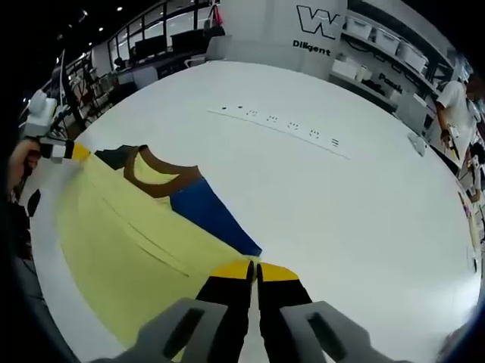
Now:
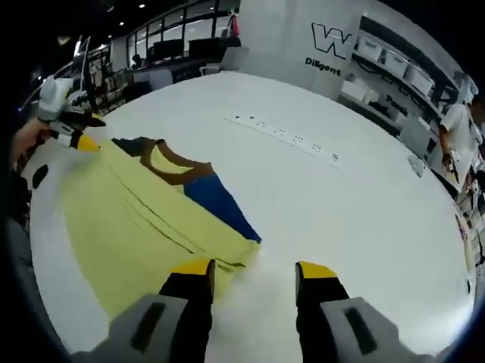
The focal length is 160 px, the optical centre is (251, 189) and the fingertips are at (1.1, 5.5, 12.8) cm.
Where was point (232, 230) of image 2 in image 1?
[225, 245]
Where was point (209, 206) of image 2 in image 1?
[197, 217]
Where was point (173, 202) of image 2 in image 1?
[159, 218]
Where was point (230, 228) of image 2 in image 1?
[223, 242]
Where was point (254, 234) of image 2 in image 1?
[252, 245]
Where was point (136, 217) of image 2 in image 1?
[124, 239]
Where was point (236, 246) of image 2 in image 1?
[231, 263]
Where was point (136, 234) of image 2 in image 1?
[126, 258]
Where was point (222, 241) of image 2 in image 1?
[215, 259]
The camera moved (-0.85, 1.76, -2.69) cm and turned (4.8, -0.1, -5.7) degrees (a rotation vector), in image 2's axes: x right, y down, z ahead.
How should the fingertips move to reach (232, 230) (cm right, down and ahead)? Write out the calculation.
In image 1: (225, 245)
Lens distortion: small
With the camera's turn undone = (225, 245) rotated by (-4.8, 0.1, 5.7) degrees = (218, 258)
Parallax in y = 258 - 230 = 28 px
Pixels from centre = 258 - 189 = 69 px
Depth = (focal length * move down - pixels from centre * move ahead) / parallax = (160 * 1.76 - 69 * (-2.69)) / 28 = (281.6 - (-185.61)) / 28 = 467.21 / 28 = 16.7 cm
Right of the camera = (x - centre x) * depth / focal length = (232 - 251) * 16.7 / 160 = -2.0 cm
Down from the camera = (y - centre y) * depth / focal length = (230 - 189) * 16.7 / 160 = 4.3 cm
From the fingertips = (right, down, depth) - fingertips = (-2.0, 4.3, 16.7) - (1.1, 5.5, 12.8) = (-3.1, -1.2, 3.9) cm
Between the fingers? no
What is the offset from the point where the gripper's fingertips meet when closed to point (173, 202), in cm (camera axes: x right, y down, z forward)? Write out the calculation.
In image 1: (159, 218)
Lens distortion: noticeable, but triangulation still works here
With the camera's turn undone = (159, 218) rotated by (-4.8, 0.1, 5.7) degrees = (155, 223)
Parallax in y = 223 - 202 = 21 px
Pixels from centre = 223 - 189 = 34 px
Depth = (focal length * move down - pixels from centre * move ahead) / parallax = (160 * 1.76 - 34 * (-2.69)) / 21 = (281.6 - (-91.46)) / 21 = 373.06 / 21 = 17.8 cm
Right of the camera ~ -9.4 cm
Down from the camera ~ 1.6 cm
From the fingertips = (right, down, depth) - fingertips = (-9.4, 1.6, 17.8) - (1.1, 5.5, 12.8) = (-10.5, -3.9, 5.0) cm
Between the fingers? no
